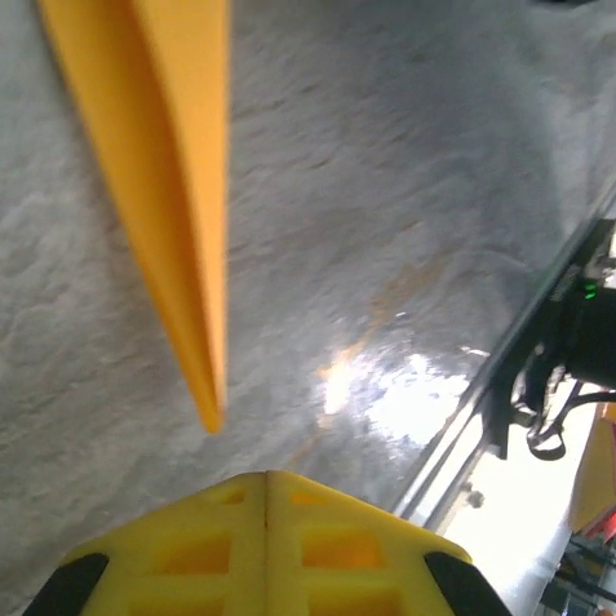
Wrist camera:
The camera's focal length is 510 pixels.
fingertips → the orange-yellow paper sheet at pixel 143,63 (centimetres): 7.5
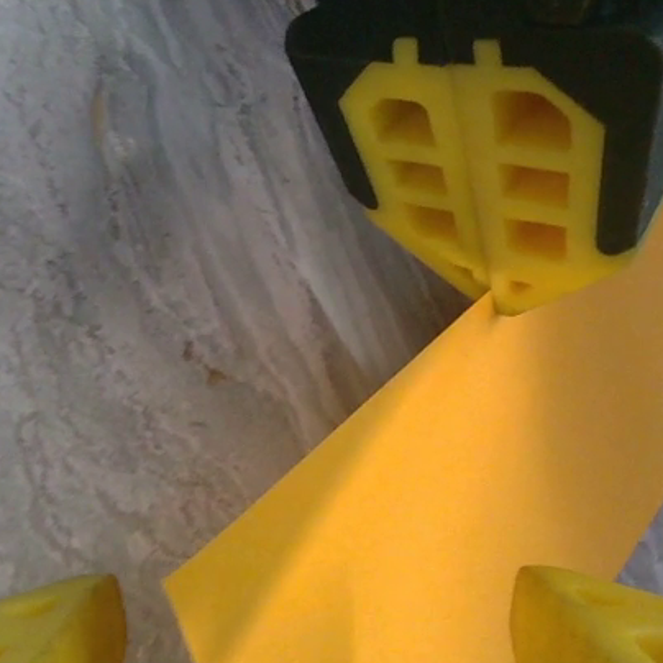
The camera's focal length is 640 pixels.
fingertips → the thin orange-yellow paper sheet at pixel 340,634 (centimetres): 2.1
